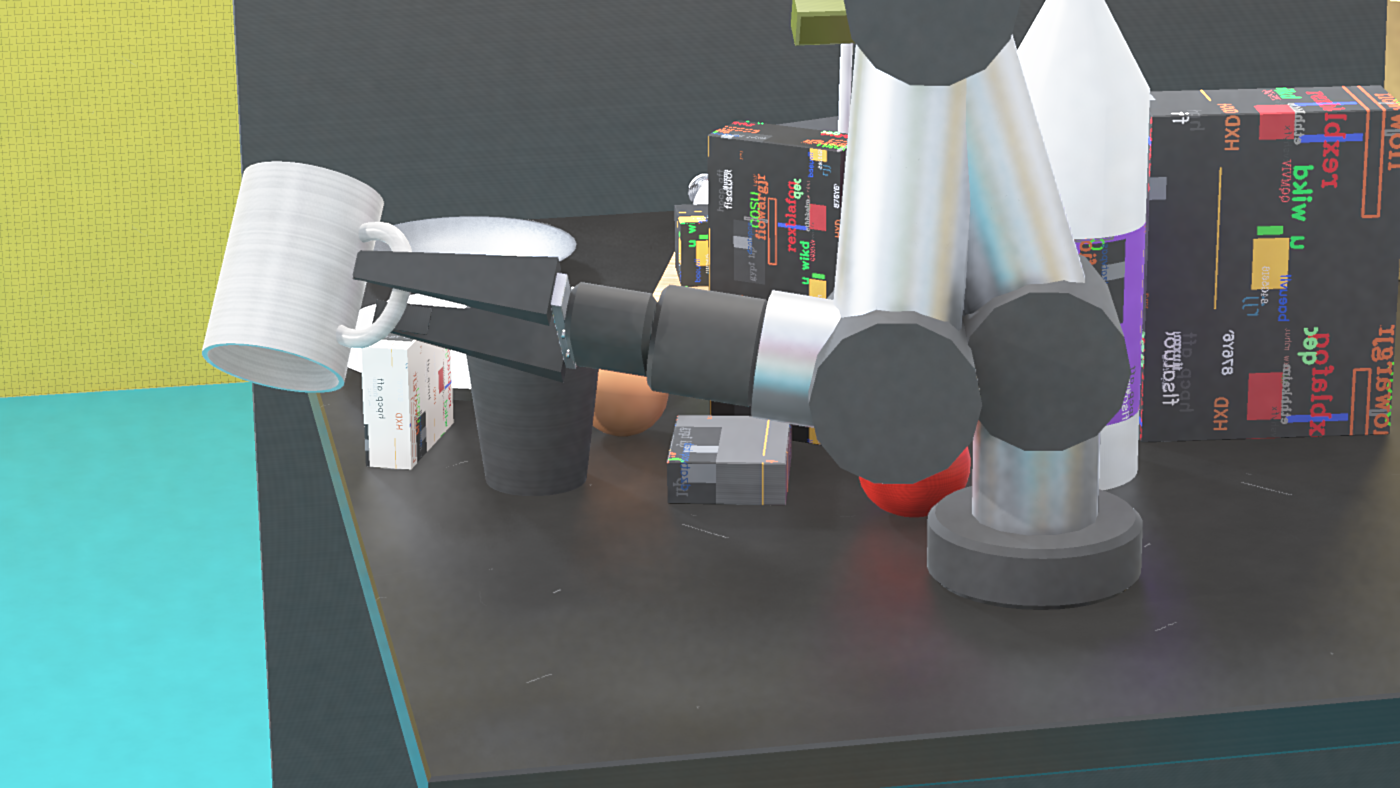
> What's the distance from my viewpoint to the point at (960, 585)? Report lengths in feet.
6.3 feet
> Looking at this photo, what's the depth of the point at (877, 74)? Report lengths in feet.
6.0 feet
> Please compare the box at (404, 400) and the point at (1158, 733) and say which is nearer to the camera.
The point at (1158, 733)
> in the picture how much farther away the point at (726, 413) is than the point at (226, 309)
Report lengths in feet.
1.0 feet
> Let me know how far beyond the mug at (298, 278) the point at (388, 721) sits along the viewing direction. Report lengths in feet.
3.4 feet
